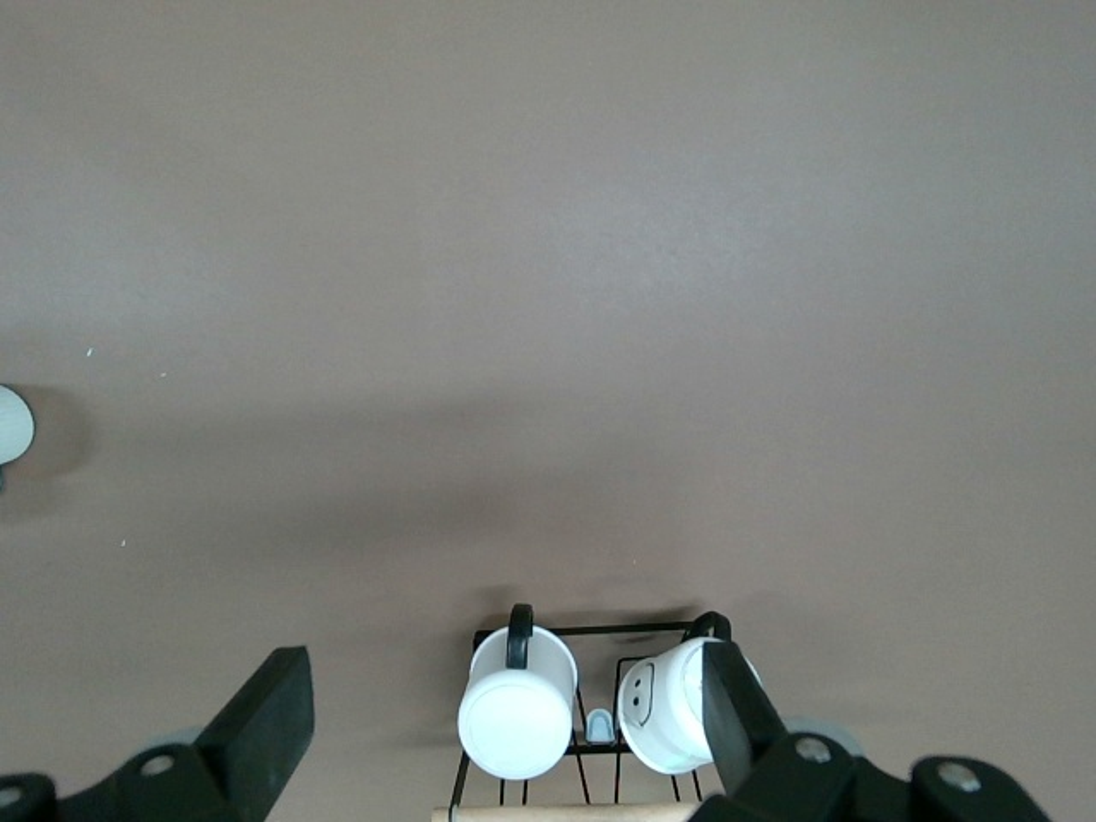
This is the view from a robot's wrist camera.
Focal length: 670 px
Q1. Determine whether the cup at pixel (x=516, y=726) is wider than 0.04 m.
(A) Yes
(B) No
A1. A

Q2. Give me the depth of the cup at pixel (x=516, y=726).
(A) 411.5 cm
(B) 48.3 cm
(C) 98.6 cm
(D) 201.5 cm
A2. B

